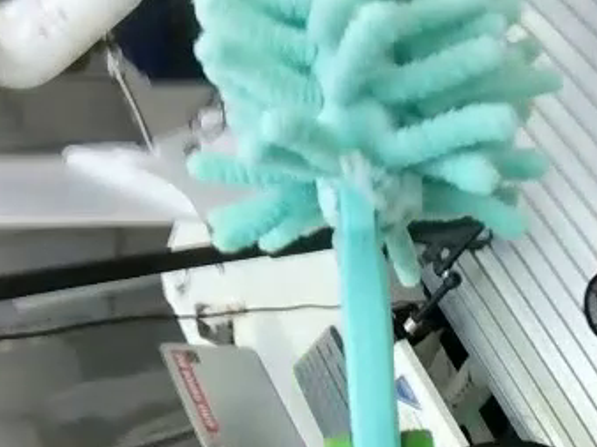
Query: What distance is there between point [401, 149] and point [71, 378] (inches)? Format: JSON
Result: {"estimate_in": 111.4}
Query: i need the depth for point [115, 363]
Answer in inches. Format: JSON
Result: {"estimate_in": 111.1}
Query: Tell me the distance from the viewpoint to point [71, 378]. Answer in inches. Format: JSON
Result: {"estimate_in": 104.7}
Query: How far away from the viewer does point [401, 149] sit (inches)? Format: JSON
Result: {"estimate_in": 4.7}
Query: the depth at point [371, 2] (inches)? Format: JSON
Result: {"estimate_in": 4.5}
